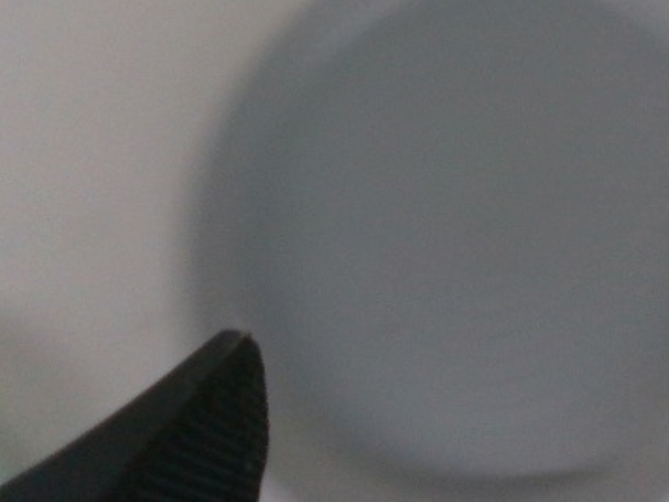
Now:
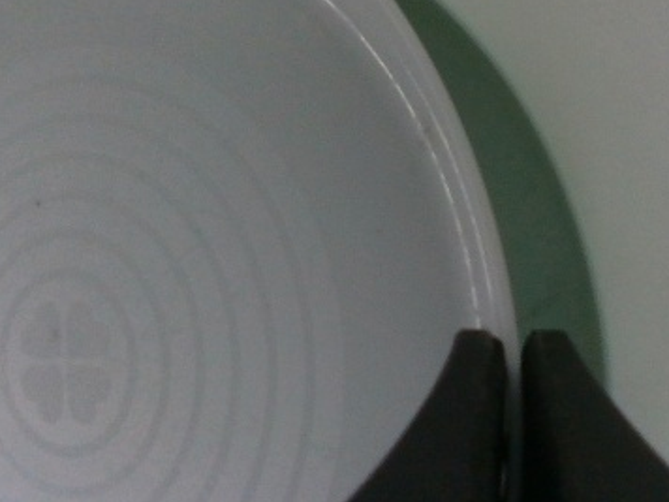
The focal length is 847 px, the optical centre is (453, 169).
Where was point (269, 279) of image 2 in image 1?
out of view
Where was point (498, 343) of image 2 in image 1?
on the gripper
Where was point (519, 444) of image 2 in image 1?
on the gripper
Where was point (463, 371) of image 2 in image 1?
on the gripper
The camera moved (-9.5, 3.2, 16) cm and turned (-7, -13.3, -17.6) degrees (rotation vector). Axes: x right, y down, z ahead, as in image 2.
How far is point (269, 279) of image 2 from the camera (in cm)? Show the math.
Match in image 1: out of view, so can't triangulate
Depth by eye ≈ 15.1 cm
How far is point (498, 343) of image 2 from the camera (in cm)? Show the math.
Match in image 1: it moves with the camera, so can't triangulate
Depth by eye ≈ 11.1 cm
